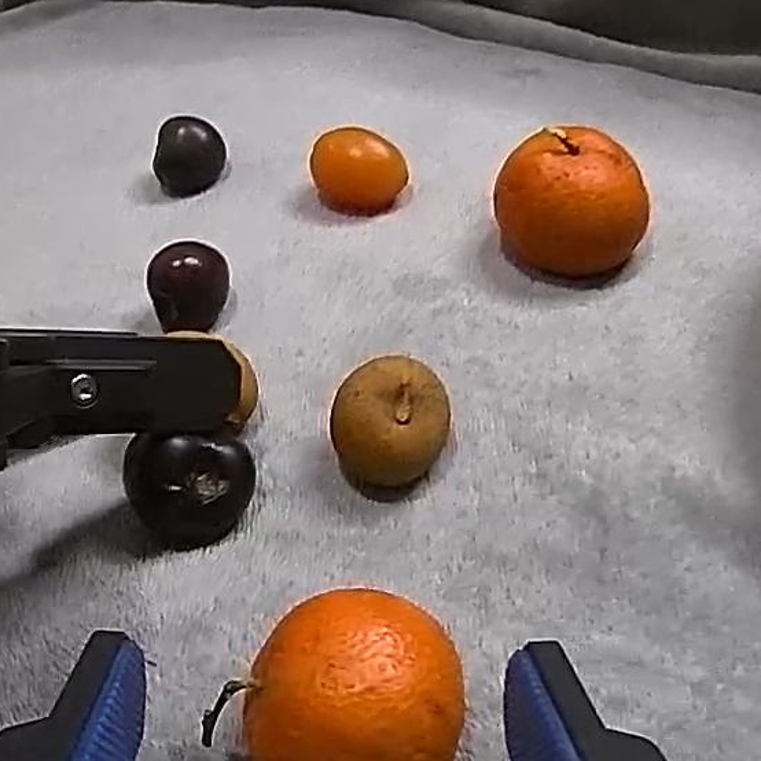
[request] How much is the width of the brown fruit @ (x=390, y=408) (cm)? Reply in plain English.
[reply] The physical width of the brown fruit @ (x=390, y=408) comes out to 2.5 cm.
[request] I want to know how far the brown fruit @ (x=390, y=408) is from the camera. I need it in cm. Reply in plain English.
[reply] The brown fruit @ (x=390, y=408) lies at roughly 17.0 cm from the camera.
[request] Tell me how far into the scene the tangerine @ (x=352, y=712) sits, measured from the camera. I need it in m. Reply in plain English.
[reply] Seen from the camera, the tangerine @ (x=352, y=712) lies at a depth of 0.115 m.
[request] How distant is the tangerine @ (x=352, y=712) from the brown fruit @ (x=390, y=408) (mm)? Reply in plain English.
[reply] The direct distance between the brown fruit @ (x=390, y=408) and the tangerine @ (x=352, y=712) works out to 71 mm.
